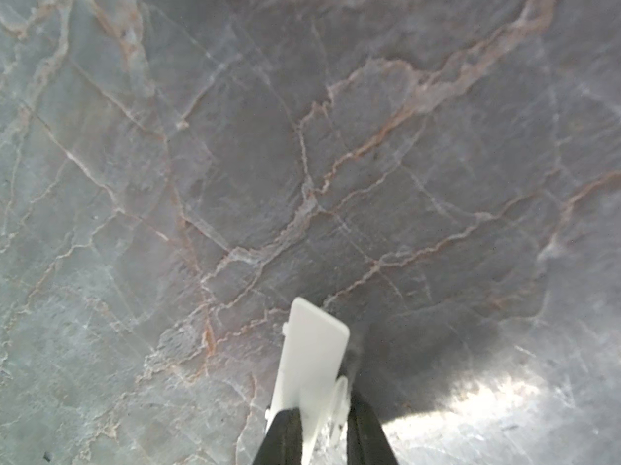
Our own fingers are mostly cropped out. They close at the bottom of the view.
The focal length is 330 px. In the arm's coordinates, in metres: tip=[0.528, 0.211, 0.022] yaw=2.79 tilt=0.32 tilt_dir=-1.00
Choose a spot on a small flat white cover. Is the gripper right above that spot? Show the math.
Small flat white cover: at (311, 352)
Going straight down, the gripper lands at: (330, 421)
Gap right in the picture ≈ -0.006 m
Gap up in the picture ≈ 0.020 m
Picture right, in the arm's axes = (cos(yaw), sin(yaw)) = (cos(2.79), sin(2.79)) = (-0.939, 0.344)
Picture up, in the arm's axes = (-sin(yaw), cos(yaw)) = (-0.344, -0.939)
Move = gap right × picture right + gap up × picture up = -0.006 × (-0.939, 0.344) + 0.020 × (-0.344, -0.939) = (-0.001, -0.021) m
Target = tip + move = (0.528, 0.211) + (-0.001, -0.021) = (0.527, 0.190) m
Distance to move = √((-0.001)² + (-0.021)²) = 0.021 m
Lined up (within 0.02 m)? 0.021 ≥ 0.02, so no
